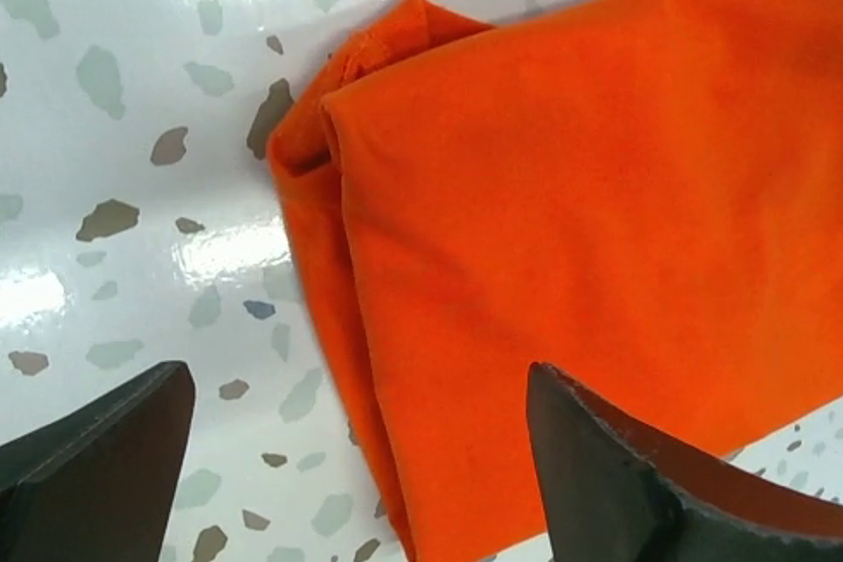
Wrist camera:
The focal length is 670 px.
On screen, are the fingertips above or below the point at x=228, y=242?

below

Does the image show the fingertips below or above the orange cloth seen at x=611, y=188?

below

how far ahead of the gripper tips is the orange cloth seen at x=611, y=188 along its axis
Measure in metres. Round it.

0.09 metres

